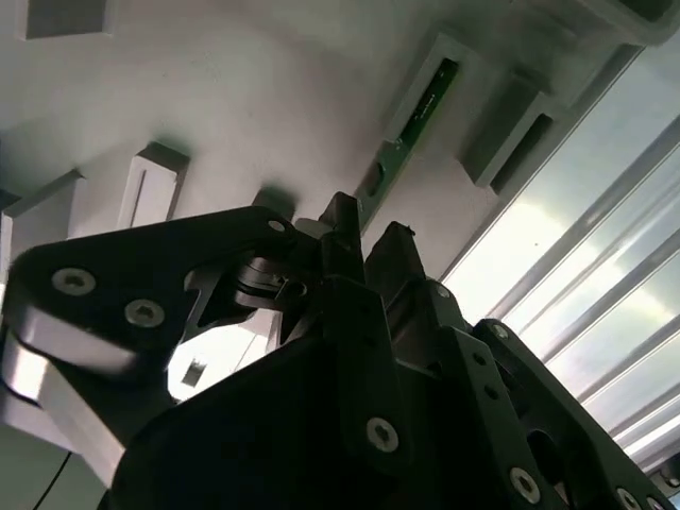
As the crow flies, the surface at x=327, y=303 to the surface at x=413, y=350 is 3.2 cm.
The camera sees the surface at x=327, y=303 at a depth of 9.1 cm.
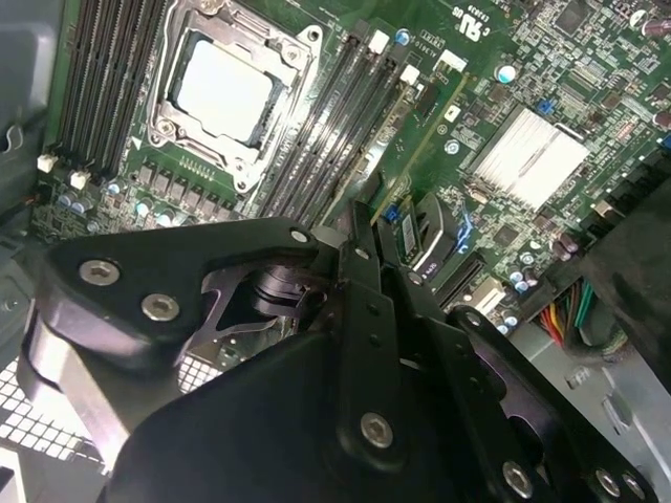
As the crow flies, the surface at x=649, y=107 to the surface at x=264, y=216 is 21.8 cm.
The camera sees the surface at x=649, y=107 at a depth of 20.9 cm.
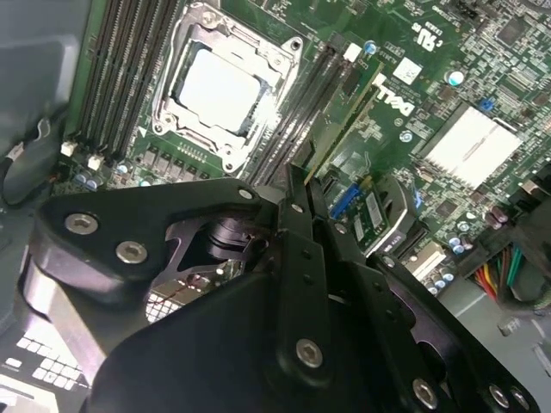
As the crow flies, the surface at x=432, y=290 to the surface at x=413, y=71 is 17.7 cm.
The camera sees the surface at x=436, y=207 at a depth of 25.3 cm.
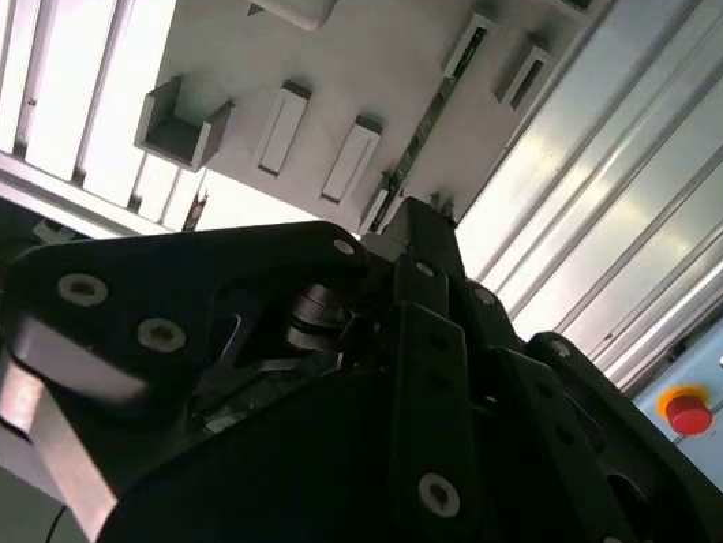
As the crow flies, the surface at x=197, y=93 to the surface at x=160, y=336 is 28.7 cm.
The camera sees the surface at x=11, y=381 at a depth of 7.7 cm.
